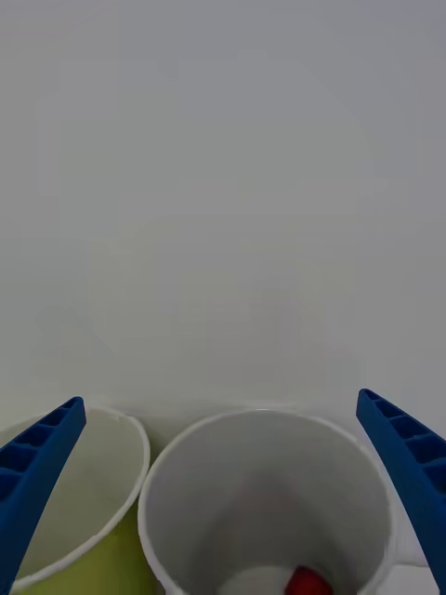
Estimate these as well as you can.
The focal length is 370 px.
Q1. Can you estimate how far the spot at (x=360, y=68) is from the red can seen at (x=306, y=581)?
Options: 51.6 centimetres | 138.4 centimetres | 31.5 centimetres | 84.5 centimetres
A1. 51.6 centimetres

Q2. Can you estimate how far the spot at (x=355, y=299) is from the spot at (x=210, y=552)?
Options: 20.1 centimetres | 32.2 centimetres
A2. 32.2 centimetres

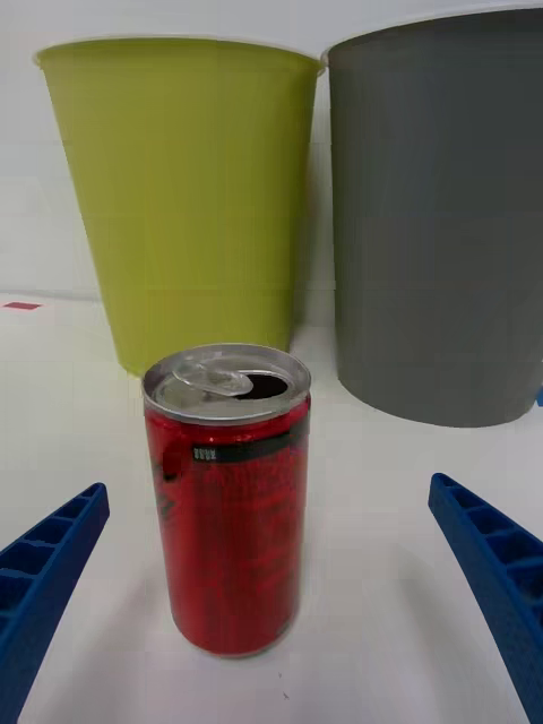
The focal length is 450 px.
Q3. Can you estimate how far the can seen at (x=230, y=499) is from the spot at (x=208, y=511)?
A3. 0.8 centimetres

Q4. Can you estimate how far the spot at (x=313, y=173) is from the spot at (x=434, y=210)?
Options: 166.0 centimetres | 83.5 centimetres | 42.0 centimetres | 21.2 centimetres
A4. 21.2 centimetres

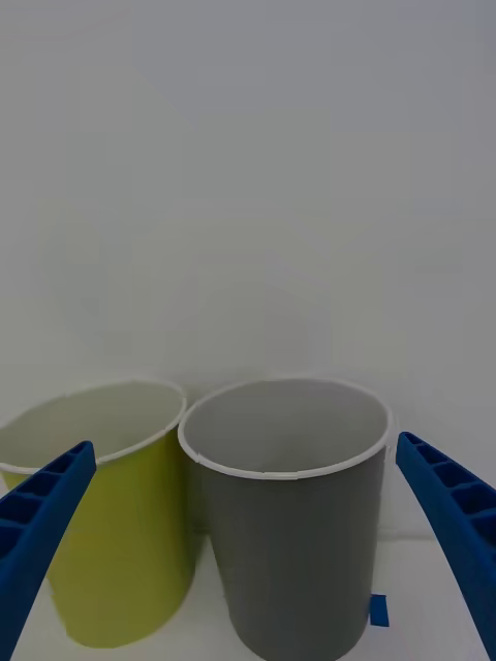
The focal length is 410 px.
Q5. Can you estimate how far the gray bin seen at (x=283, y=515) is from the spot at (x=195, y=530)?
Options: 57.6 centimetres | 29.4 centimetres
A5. 29.4 centimetres

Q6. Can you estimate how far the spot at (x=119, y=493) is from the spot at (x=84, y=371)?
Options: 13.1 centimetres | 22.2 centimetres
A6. 22.2 centimetres

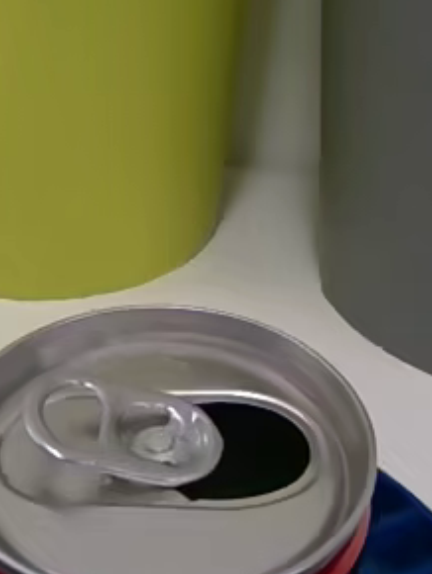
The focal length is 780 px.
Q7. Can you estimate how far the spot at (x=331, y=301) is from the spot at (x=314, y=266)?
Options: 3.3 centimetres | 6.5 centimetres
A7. 3.3 centimetres

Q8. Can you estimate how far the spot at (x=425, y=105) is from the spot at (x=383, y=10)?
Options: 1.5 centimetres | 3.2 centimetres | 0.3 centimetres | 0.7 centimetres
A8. 3.2 centimetres

